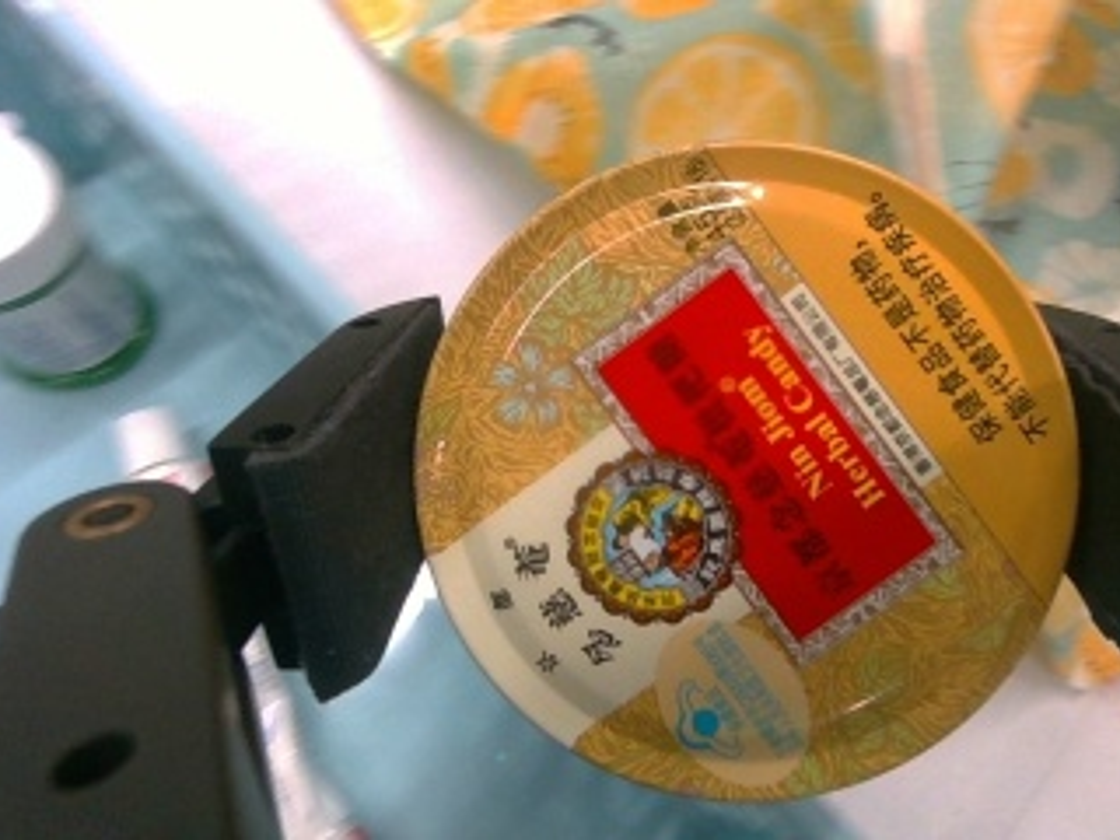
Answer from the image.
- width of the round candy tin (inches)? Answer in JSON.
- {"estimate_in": 2.5}
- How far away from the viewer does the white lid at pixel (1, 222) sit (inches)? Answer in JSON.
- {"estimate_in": 6.2}
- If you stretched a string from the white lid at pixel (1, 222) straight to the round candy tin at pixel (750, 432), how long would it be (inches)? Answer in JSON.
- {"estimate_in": 7.0}
